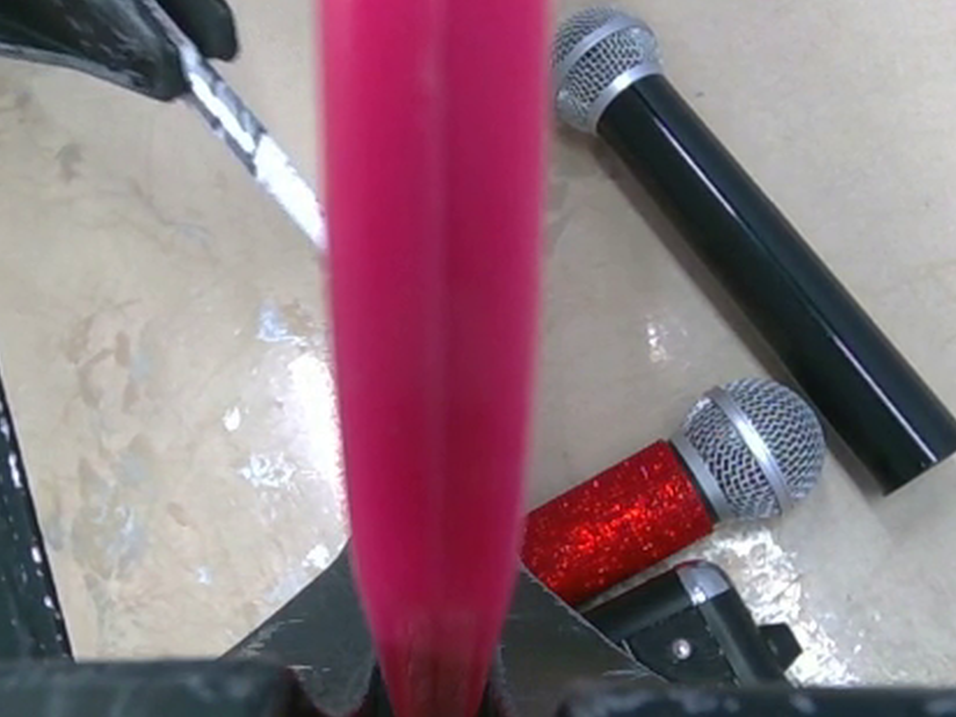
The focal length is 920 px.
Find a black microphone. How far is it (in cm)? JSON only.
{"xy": [616, 91], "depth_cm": 36.8}
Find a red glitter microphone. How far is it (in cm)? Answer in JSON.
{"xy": [743, 458], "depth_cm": 30.9}
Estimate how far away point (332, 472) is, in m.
0.397
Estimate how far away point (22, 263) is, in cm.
47.1
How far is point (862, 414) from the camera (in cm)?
32.2
